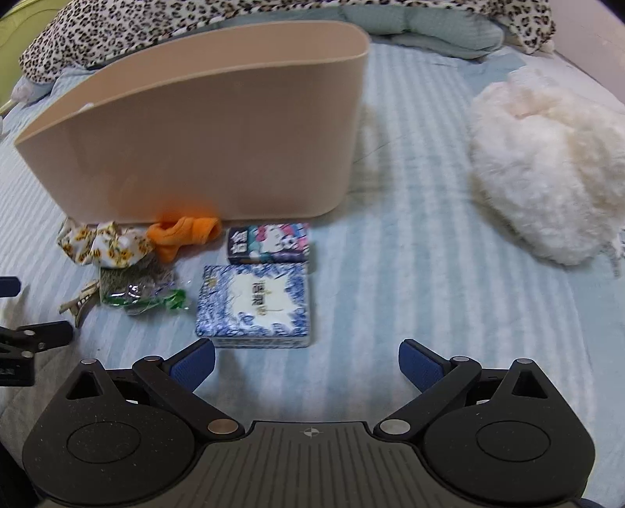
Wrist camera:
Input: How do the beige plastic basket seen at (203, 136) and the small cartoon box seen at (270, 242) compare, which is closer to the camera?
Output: The beige plastic basket is closer.
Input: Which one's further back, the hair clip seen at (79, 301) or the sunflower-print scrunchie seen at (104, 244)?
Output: The hair clip is more distant.
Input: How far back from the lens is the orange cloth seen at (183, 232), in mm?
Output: 180 millimetres from the camera.
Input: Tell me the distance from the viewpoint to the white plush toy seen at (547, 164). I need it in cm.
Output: Around 15 centimetres.
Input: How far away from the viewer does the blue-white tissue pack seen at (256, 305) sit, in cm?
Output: I'd estimate 16 centimetres.
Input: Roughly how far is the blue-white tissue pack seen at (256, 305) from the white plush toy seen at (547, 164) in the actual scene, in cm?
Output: I get 22 centimetres.
